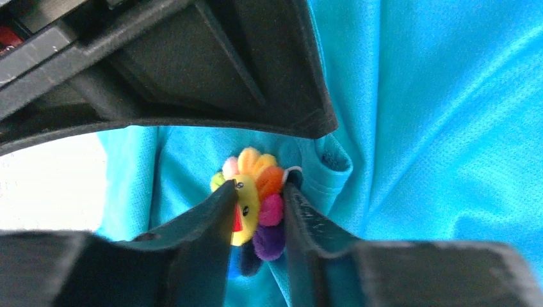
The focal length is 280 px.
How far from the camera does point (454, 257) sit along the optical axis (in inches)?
1.27

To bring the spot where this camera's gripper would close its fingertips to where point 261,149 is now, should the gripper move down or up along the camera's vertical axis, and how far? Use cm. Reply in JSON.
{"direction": "up", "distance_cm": 2.1}

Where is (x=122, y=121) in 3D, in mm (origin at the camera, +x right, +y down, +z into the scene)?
(-45, -10, 83)

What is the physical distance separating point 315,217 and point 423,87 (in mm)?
67

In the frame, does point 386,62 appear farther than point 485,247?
Yes

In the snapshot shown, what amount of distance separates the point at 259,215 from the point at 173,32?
9.0cm

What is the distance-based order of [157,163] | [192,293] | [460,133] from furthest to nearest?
[157,163] → [460,133] → [192,293]

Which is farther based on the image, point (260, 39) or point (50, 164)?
point (50, 164)

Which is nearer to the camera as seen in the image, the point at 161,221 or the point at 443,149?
the point at 443,149

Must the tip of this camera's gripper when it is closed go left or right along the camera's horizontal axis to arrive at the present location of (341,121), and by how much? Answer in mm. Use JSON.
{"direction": "right", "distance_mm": 39}

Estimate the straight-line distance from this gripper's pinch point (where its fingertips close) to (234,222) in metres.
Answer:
0.03

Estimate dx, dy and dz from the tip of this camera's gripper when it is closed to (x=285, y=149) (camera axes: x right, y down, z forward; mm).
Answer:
(15, -21, 6)

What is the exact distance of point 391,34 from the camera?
11.5 centimetres

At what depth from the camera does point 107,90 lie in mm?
77

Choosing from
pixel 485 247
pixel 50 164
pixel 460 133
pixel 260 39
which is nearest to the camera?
pixel 485 247

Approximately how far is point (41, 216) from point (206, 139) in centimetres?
21.4

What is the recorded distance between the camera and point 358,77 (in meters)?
0.12

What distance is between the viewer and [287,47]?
90 mm

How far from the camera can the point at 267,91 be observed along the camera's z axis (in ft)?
0.33

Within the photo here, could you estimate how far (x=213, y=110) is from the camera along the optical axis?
3.91 inches

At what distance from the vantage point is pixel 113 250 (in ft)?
0.12

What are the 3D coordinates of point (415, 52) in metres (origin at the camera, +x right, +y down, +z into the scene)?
(0.057, -0.041, 0.109)

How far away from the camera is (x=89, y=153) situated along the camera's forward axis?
0.749ft

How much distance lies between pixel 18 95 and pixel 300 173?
0.11m

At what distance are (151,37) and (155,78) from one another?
1.3 centimetres

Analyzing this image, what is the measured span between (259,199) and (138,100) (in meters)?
0.07

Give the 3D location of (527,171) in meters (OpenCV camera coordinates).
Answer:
(0.110, 0.007, 0.117)
